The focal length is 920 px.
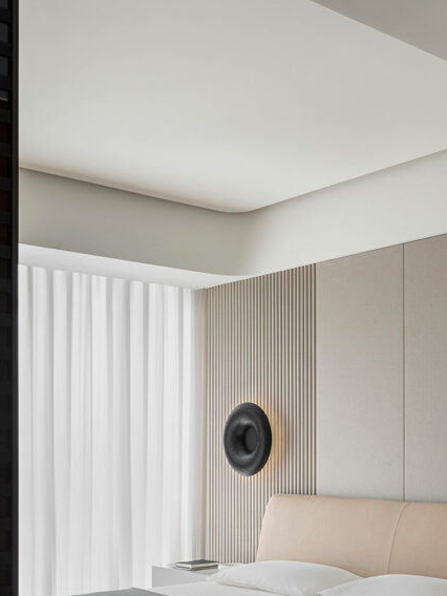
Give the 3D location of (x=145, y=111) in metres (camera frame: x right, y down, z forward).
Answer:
(-0.36, -0.85, 4.26)

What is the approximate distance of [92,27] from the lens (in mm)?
3387

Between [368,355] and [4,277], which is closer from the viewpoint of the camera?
[4,277]

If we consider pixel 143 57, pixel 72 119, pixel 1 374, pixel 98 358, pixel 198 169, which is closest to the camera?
pixel 1 374

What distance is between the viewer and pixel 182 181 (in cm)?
539

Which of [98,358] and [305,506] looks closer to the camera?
[305,506]

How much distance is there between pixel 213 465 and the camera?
6.20m

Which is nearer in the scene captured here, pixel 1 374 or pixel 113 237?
pixel 1 374

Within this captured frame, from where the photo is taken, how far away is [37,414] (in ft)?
19.0

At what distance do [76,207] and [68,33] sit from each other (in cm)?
202

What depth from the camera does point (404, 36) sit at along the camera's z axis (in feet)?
9.00

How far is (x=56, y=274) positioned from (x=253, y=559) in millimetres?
2231

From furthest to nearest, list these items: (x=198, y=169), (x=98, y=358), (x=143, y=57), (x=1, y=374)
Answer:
(x=98, y=358)
(x=198, y=169)
(x=143, y=57)
(x=1, y=374)

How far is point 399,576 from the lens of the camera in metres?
4.20

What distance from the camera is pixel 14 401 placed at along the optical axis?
141 centimetres

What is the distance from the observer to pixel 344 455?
515 centimetres

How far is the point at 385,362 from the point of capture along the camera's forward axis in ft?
16.3

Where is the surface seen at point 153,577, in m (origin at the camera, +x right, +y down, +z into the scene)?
(-0.44, 1.76, 5.71)

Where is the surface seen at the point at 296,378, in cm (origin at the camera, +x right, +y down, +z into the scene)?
(44, 49, 556)

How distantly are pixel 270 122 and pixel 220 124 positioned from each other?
237 mm

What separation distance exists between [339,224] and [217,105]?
1510mm

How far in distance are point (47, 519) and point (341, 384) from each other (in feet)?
6.76

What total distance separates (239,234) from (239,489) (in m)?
1.68
